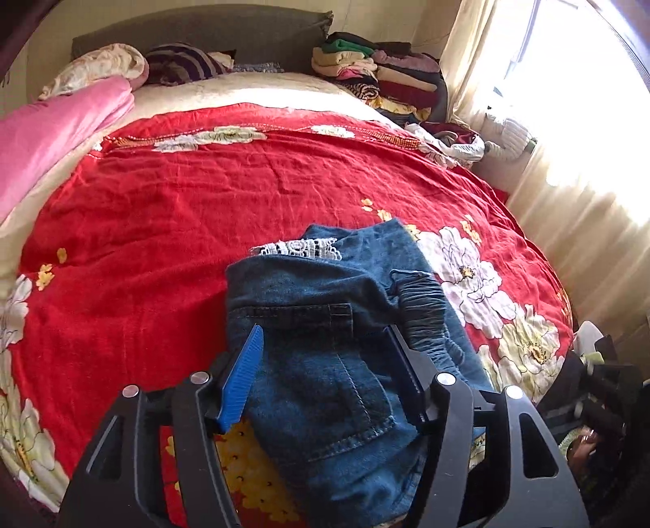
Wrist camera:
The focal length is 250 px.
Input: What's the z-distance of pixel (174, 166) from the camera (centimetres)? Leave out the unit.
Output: 27.6
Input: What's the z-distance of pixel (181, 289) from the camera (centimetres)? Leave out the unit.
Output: 18.1
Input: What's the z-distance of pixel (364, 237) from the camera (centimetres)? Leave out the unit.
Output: 22.4
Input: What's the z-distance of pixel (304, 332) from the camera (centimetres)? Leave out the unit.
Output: 14.6
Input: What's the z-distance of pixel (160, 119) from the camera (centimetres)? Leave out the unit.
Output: 42.3
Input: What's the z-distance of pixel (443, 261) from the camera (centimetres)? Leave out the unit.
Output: 27.1
